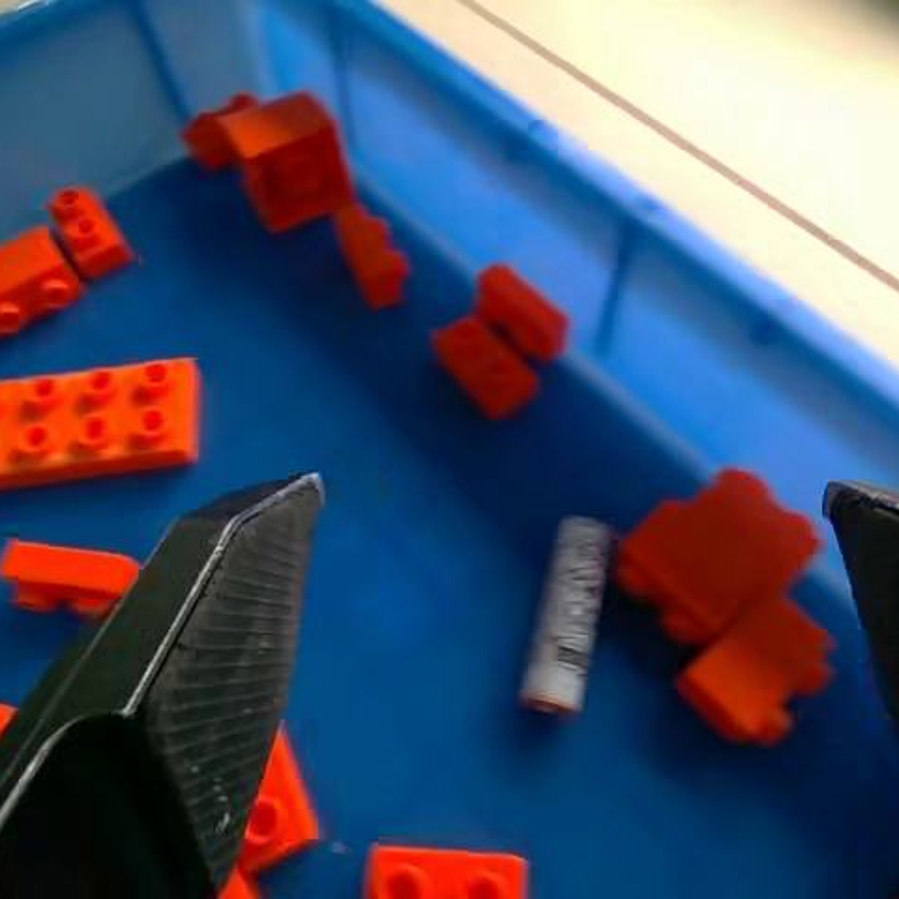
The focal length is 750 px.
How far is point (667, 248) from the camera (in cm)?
16.9
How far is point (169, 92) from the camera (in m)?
0.249
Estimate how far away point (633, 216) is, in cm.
17.1
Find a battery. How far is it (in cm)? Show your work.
Pixel: (562, 645)
Opposite edges: (548, 709), (591, 519)
Span in pixels = √((591 − 548)² + (709 − 519)²) = 195 px
Real span ≈ 4.7 cm
Distance = focal length × real span / span in pixels = 750 × 4.7 / 195 = 18.1 cm
